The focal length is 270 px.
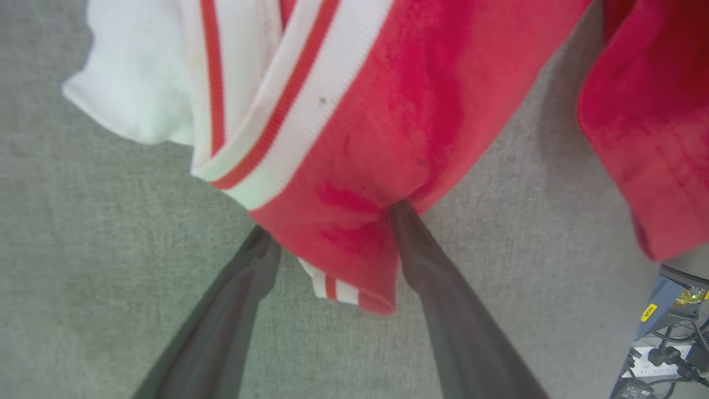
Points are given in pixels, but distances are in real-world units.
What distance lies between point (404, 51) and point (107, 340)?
128mm

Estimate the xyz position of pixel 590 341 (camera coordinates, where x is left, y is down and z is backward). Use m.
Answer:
(-0.111, 0.070, -0.120)

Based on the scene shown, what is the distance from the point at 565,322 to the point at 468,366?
96 mm

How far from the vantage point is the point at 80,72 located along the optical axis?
0.064 m

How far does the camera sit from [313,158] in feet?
0.221

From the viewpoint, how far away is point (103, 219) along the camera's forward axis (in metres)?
0.076

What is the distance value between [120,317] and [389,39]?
11.6 centimetres

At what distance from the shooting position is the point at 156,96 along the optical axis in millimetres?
66

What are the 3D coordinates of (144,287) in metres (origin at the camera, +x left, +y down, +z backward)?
(0.065, 0.030, -0.083)

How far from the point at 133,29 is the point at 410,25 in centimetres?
6.7

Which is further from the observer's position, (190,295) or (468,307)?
(190,295)

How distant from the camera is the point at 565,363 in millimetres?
122

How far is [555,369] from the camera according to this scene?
123 millimetres

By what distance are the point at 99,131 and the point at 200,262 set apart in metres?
0.045

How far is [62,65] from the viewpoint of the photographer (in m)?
0.063

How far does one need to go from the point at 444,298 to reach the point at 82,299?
0.107 m

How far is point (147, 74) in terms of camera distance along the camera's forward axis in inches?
2.53

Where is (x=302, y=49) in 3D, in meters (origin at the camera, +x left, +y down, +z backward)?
(0.011, -0.032, -0.061)

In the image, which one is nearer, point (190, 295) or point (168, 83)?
point (168, 83)

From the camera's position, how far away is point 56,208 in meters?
0.072
